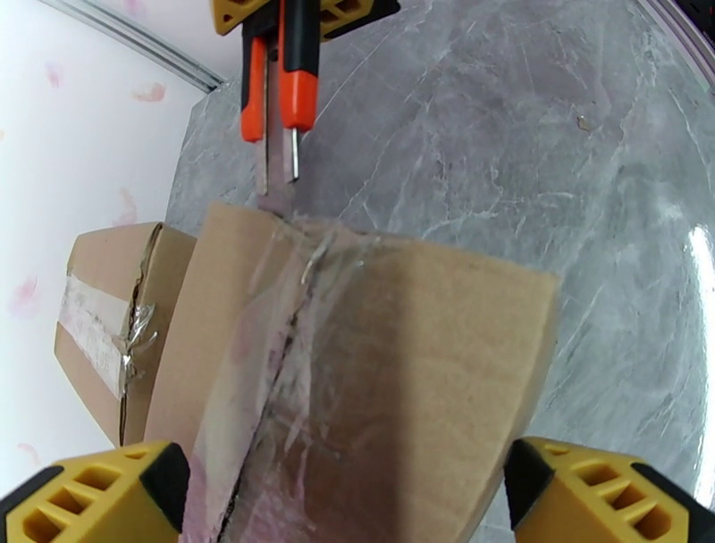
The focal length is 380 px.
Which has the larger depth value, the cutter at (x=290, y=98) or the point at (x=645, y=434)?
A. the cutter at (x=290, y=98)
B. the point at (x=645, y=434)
B
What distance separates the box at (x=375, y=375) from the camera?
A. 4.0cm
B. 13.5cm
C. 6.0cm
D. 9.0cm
D
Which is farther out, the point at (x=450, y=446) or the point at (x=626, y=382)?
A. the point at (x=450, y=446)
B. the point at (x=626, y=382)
B
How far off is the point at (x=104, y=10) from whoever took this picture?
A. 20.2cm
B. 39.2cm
B
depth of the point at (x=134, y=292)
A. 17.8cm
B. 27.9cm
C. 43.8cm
A
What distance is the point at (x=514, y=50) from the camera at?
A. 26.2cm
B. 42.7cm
A
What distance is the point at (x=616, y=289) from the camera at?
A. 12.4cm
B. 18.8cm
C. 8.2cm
B
